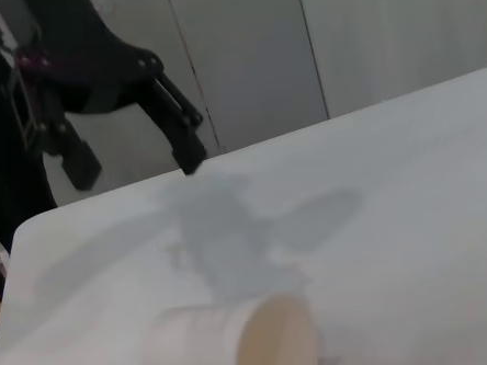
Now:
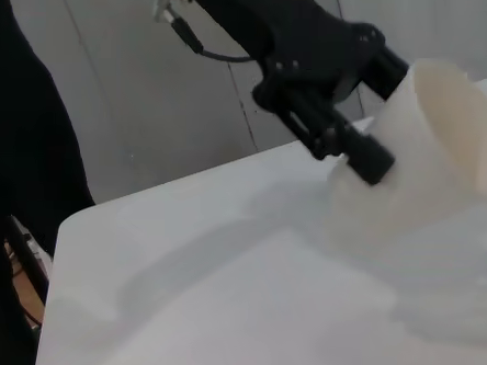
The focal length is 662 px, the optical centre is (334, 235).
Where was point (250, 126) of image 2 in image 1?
[214, 128]
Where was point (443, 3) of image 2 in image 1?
[402, 7]
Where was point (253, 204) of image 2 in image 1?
[209, 206]
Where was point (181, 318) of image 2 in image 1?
[135, 320]
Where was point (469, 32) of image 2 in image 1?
[427, 35]
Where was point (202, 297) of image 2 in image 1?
[156, 299]
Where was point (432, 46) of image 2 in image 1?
[392, 49]
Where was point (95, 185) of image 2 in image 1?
[57, 188]
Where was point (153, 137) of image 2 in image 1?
[115, 139]
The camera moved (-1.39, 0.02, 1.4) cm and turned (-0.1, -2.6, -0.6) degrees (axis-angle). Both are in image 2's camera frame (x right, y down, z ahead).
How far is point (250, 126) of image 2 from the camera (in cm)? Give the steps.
Same point in image 1: (214, 128)
Lens distortion: small
Corrected for the turn = (214, 128) rotated by (0.1, 2.6, 0.6) degrees = (246, 126)
Parallax in x = 246 - 250 = -4 px, too small to triangulate
Depth ~ 191.2 cm
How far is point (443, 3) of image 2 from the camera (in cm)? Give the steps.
Same point in image 1: (402, 7)
Lens distortion: small
Corrected for the turn = (402, 7) rotated by (0.1, 2.6, 0.6) degrees = (435, 5)
Parallax in x = 435 - 443 = -8 px, too small to triangulate
Depth ~ 128.9 cm
